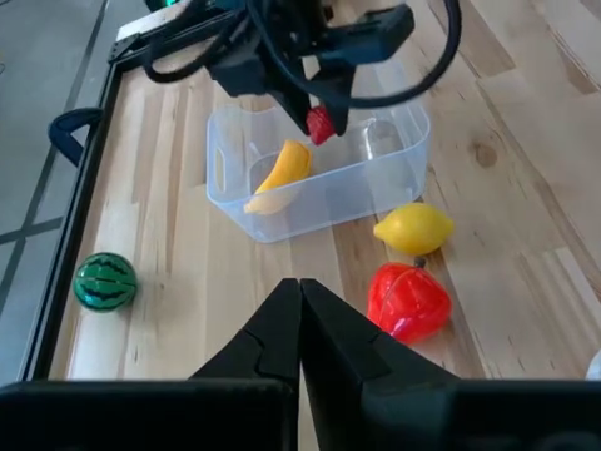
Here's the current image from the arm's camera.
Q1. From this vantage point, how far off is the yellow banana @ column 292, row 167? Round it.
A1. About 0.41 m

Q2. how far till the fingertips are even with the small watermelon
Round it.
A2. About 0.26 m

Q3. The small watermelon sideways from the fingers: how far? Round it.
A3. 0.17 m left

